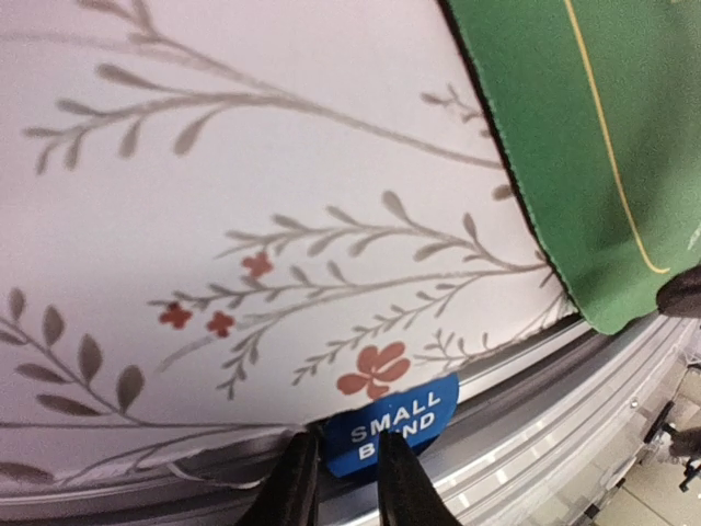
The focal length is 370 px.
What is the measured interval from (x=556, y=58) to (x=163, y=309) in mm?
85

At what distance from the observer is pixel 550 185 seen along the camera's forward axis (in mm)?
72

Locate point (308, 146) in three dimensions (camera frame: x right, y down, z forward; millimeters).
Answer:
(-5, -15, 49)

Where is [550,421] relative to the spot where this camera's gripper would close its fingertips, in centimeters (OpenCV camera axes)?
(8.5, 1.7, 3.7)

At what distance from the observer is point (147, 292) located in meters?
0.045

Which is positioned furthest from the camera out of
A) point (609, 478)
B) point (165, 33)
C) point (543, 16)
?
point (609, 478)

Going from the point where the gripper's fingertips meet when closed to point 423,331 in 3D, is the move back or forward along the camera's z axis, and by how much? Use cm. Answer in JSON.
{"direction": "back", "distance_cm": 2.2}

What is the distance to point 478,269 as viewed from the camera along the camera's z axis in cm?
7.3

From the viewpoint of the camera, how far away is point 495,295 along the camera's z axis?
7.9cm

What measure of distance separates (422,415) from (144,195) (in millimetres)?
98

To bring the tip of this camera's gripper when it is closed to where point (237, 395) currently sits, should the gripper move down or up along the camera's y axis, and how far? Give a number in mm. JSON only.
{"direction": "up", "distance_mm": 29}

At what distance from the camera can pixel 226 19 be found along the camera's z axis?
3.8 centimetres

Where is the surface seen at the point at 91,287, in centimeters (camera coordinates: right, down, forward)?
(-3.4, 0.4, 4.1)

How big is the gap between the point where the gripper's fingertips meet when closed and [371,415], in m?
0.011

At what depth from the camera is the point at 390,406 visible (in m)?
0.097

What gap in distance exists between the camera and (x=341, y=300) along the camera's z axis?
0.198 feet

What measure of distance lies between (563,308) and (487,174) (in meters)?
0.061

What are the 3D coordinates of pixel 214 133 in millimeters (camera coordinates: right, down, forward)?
(-16, -15, 43)

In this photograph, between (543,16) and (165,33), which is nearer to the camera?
(165,33)

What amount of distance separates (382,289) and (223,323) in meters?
0.027

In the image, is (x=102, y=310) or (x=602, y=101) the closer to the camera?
(x=102, y=310)

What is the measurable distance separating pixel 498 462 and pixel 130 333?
133 millimetres

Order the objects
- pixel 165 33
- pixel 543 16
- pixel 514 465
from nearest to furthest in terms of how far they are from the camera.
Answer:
pixel 165 33
pixel 543 16
pixel 514 465

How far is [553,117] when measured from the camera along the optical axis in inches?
2.60

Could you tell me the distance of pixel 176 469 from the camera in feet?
0.260

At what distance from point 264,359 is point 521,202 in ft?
0.197

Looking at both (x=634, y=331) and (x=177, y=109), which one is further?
(x=634, y=331)
